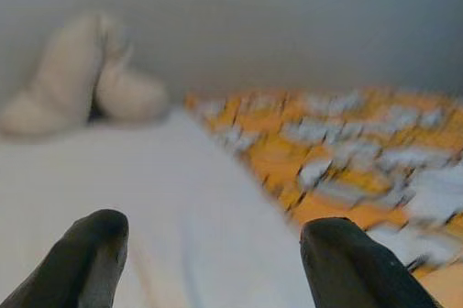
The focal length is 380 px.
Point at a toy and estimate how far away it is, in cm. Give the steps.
Location: (84, 62)
Edges: (69, 23), (84, 122)
Span in the image = √((84 - 69)² + (122 - 23)²) = 100 px
True span ≈ 25.3 cm
Distance = focal length · true span / span in the image = 380 · 25.3 / 100 = 96.1 cm
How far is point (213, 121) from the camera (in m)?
0.99
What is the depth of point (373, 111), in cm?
101.6
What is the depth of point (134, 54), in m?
1.07
